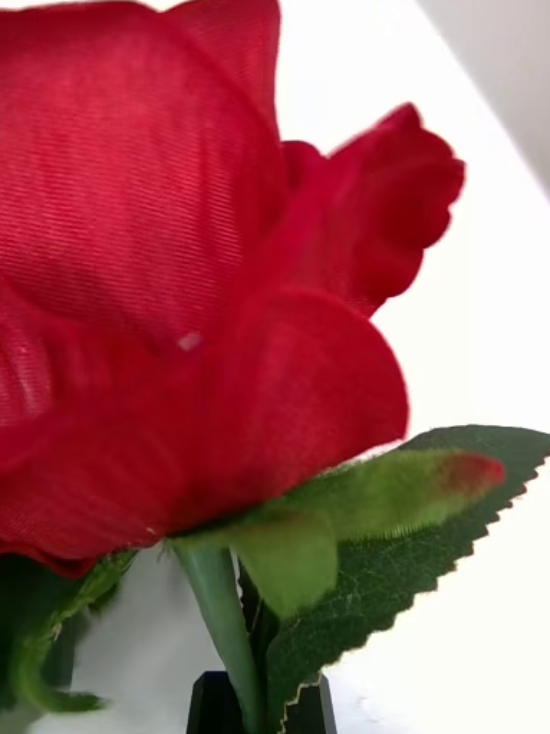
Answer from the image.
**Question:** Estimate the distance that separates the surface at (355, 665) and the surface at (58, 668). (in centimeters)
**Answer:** 6.1 centimeters

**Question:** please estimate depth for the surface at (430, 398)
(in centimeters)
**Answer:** 11.7 centimeters

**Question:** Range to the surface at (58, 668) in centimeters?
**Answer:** 10.9 centimeters

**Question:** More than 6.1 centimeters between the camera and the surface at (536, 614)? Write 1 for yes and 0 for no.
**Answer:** 1

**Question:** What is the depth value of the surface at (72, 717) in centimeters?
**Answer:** 11.2 centimeters

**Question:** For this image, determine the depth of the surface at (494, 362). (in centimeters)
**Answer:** 11.8 centimeters

